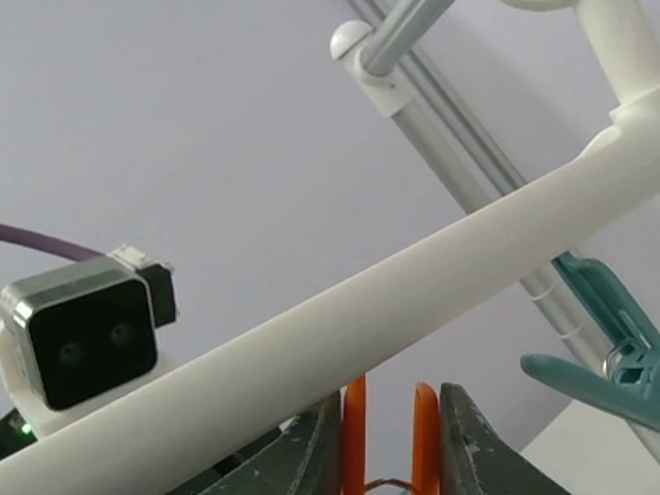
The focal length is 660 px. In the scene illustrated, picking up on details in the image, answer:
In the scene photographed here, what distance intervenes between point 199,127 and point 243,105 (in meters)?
0.06

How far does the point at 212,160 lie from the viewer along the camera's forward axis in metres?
0.86

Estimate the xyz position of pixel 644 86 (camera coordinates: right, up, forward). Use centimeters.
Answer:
(8.0, 4.2, 16.5)

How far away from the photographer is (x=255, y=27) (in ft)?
2.81

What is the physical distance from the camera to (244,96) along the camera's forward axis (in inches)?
33.86

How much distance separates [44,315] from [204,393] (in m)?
0.12

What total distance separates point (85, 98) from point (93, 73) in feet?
0.10

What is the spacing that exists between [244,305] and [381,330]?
2.479 ft

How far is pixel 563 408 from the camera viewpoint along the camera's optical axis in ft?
3.05

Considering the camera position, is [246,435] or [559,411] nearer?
[246,435]

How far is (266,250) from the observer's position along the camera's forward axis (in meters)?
0.87

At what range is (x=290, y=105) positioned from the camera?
86.7 centimetres

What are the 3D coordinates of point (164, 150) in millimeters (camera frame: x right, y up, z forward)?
(-200, 117, 853)

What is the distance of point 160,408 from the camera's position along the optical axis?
119 mm

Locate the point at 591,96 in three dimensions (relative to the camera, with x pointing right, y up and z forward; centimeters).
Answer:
(24.3, 14.0, 60.1)

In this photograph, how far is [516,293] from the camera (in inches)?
36.10

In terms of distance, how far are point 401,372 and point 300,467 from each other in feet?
2.72

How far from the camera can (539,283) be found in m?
0.48

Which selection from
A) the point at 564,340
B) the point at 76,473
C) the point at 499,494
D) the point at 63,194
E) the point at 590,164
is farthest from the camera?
the point at 63,194

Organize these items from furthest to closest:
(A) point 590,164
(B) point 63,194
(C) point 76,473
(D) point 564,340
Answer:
(B) point 63,194 > (D) point 564,340 > (A) point 590,164 > (C) point 76,473

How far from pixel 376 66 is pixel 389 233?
0.50 meters

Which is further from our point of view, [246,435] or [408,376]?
[408,376]
